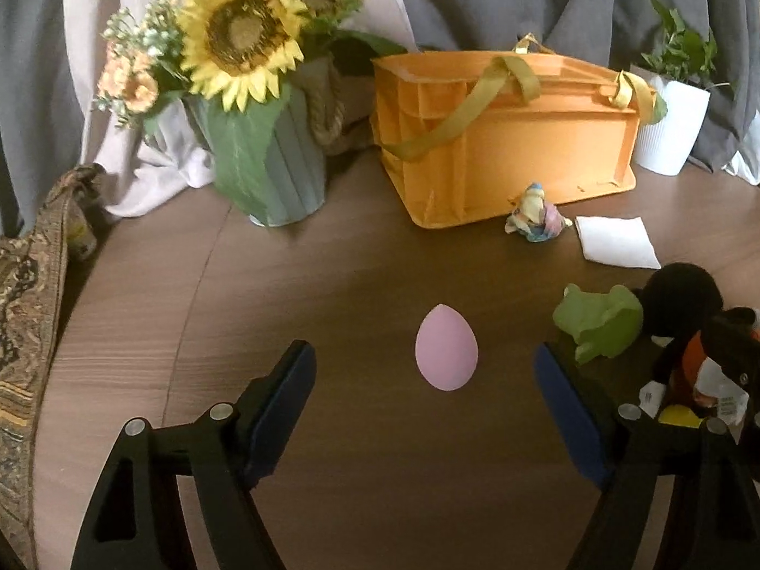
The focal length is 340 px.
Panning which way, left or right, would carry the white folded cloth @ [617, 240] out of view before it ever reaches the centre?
left
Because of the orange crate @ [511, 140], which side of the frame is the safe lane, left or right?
left
